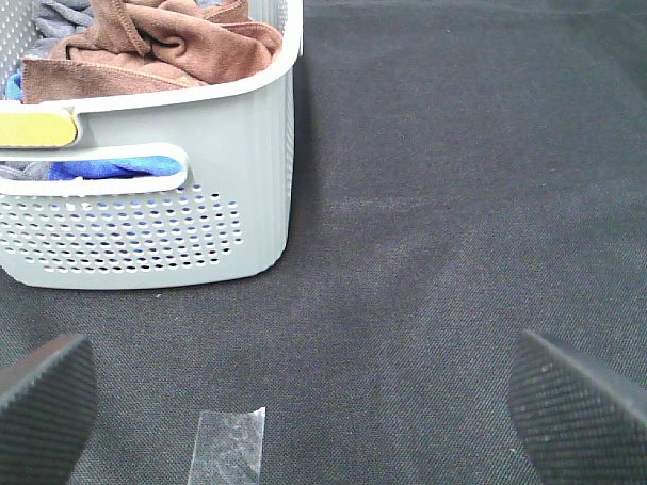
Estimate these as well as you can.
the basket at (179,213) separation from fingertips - 246 millimeters
